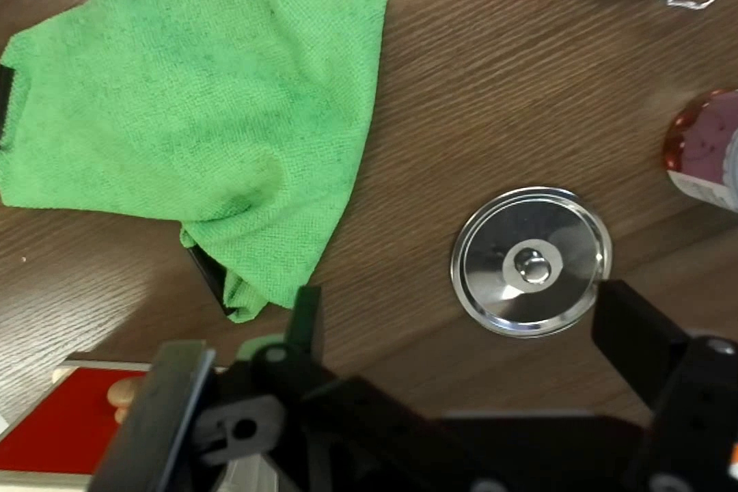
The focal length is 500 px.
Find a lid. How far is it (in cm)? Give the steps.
Pixel: (531, 257)
Endpoints: (474, 318), (585, 208)
Size in the image = sqrt((585 - 474)^2 + (318 - 208)^2) = 156 px
Actual size ≈ 9.5 cm
Depth = focal length * actual size / size in the image = 500 * 9.5 / 156 = 30.4 cm
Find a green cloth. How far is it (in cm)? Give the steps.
Pixel: (192, 101)
Endpoints: (5, 125), (357, 166)
Size in the image = sqrt((357 - 5)^2 + (166 - 125)^2) = 354 px
Actual size ≈ 20.2 cm
Depth = focal length * actual size / size in the image = 500 * 20.2 / 354 = 28.5 cm
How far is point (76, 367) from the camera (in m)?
0.325
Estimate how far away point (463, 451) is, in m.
0.074
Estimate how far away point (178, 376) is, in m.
0.100
